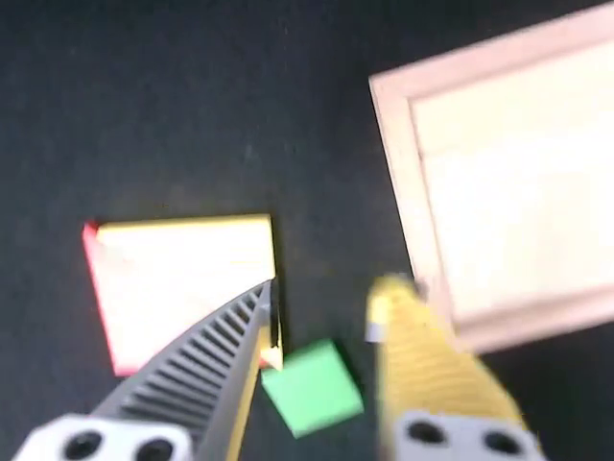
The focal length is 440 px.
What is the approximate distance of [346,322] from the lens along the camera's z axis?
0.18 meters

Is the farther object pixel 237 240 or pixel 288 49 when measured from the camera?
pixel 237 240

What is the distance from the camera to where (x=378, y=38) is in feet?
0.48

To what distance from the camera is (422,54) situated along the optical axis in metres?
0.15

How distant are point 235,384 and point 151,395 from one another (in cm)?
1.7

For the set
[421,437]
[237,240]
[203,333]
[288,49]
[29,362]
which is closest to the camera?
[421,437]

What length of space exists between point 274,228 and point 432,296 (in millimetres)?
69

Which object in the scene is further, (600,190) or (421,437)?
(600,190)

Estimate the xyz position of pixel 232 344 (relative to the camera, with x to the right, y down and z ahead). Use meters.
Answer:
(-0.015, 0.028, 0.102)

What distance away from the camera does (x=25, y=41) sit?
0.490ft

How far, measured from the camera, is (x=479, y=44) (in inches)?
5.76

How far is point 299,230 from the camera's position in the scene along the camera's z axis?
0.17 metres

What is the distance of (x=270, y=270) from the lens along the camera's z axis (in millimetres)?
174

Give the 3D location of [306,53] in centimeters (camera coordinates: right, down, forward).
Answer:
(0.3, -5.8, 14.9)

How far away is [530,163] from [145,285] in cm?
15.5

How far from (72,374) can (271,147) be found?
0.444ft

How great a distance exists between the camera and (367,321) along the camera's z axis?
0.18 m

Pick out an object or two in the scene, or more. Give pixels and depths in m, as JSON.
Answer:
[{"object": "green square", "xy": [312, 389], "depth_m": 0.193}]
